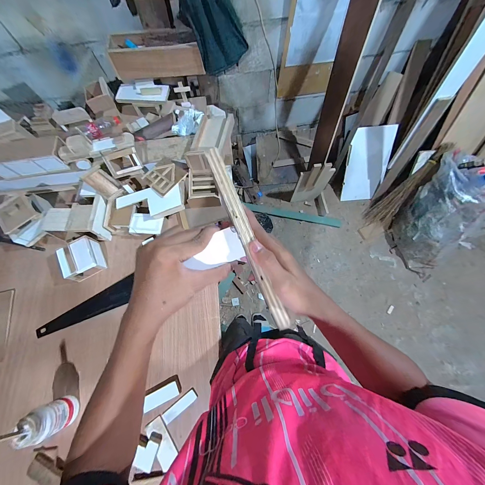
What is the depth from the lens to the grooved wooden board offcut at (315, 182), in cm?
144.6
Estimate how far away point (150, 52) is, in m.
0.836
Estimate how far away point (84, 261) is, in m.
0.707
